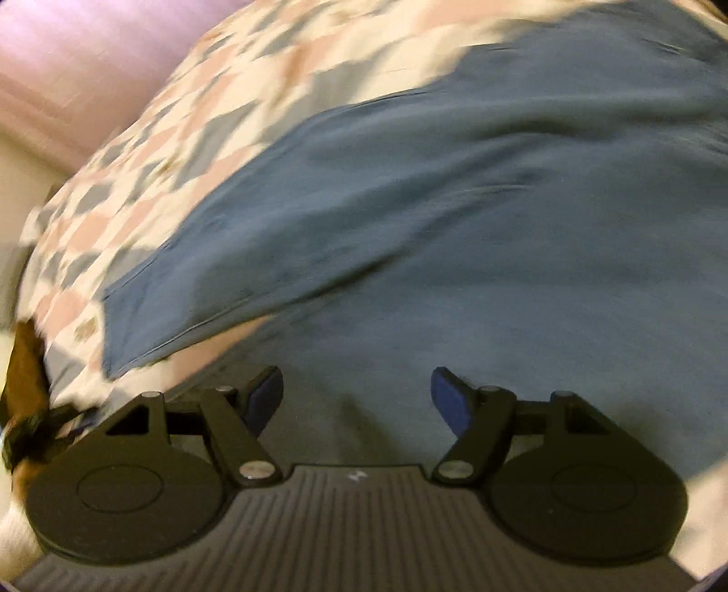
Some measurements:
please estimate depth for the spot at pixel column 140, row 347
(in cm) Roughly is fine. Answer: Around 40 centimetres.
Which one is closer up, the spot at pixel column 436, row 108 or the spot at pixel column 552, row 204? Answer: The spot at pixel column 552, row 204.
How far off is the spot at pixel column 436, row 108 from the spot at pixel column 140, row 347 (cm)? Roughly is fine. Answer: Around 46 centimetres.
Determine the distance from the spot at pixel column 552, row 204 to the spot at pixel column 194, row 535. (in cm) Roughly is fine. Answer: Around 22 centimetres.
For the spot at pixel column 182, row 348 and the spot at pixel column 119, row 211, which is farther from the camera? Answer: The spot at pixel column 119, row 211.
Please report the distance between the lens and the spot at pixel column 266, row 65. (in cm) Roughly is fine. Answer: Around 46 centimetres.
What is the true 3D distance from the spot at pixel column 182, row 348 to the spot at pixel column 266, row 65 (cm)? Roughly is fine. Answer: Around 46 centimetres.
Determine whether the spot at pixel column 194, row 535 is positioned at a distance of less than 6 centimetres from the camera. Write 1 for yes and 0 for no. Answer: 1
